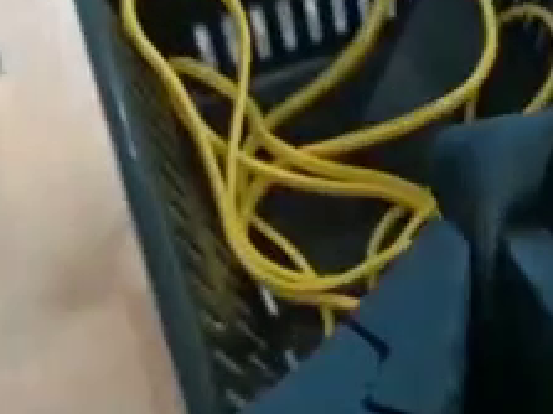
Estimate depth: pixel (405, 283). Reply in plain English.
That's 8.4 centimetres.
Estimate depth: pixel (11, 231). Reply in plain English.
That's 36.0 centimetres.
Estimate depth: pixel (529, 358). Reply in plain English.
That's 8.7 centimetres.
